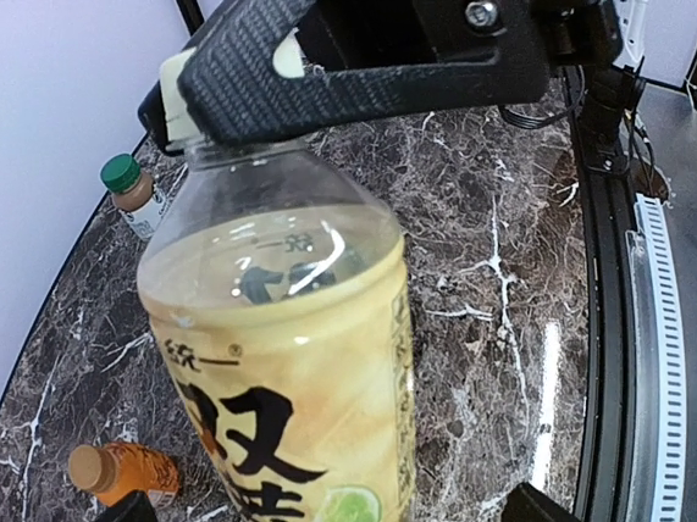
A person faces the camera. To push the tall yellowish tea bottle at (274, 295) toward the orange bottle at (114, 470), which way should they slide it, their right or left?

Right.

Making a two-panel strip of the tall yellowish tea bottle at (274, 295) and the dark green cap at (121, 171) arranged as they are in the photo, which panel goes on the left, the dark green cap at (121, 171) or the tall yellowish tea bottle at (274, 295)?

The dark green cap.

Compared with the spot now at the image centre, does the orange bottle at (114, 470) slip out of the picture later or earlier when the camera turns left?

Later.

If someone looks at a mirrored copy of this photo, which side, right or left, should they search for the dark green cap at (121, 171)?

Right.

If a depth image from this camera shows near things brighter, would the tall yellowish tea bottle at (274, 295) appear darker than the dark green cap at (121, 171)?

No.

